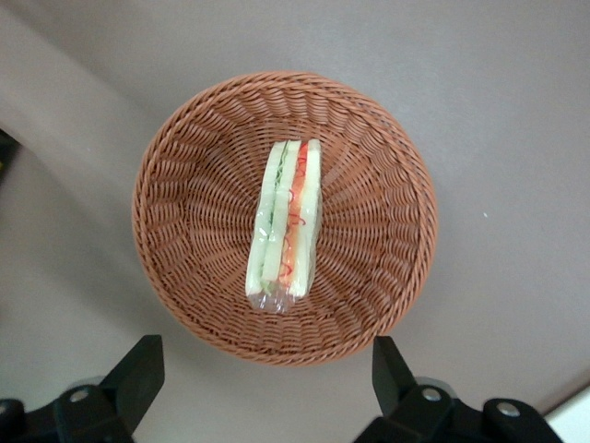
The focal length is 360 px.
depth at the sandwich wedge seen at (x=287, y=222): 11.6 inches
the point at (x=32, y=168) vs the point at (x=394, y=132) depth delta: 3.8 inches
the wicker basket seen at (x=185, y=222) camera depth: 15.5 inches
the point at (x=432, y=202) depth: 12.5 inches
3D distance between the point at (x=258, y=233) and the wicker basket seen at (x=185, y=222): 5.3 inches
